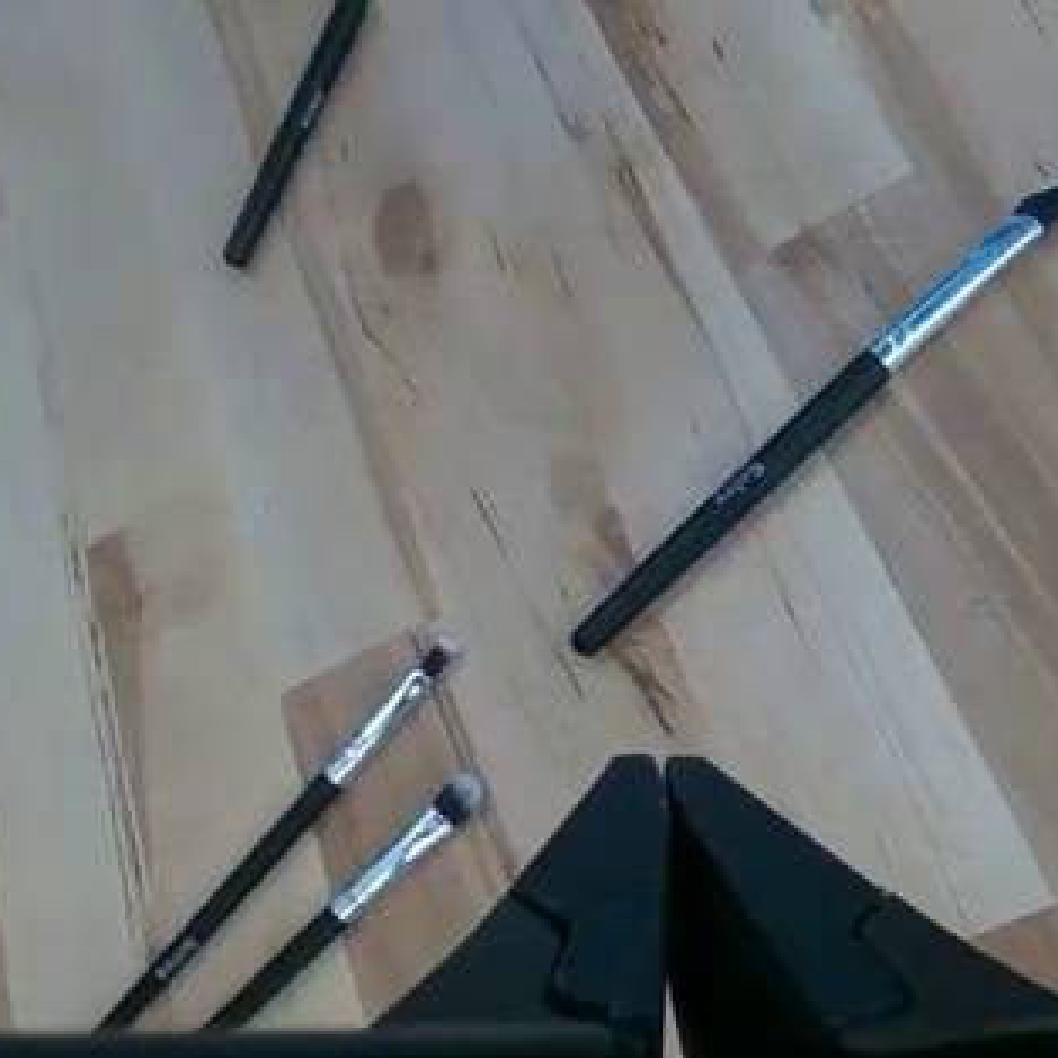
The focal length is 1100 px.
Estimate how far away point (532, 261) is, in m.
0.259
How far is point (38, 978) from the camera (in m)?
0.251
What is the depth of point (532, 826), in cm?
22.0
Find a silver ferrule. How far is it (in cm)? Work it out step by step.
Pixel: (1012, 238)
Opposite edges: (880, 360), (1032, 221)
Span in pixels = √((1032 − 880)² + (360 − 221)²) = 206 px
True span ≈ 4.1 cm
Depth = focal length × true span / span in pixels = 1100 × 4.1 / 206 = 21.9 cm
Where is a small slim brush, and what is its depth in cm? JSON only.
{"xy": [458, 806], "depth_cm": 22.5}
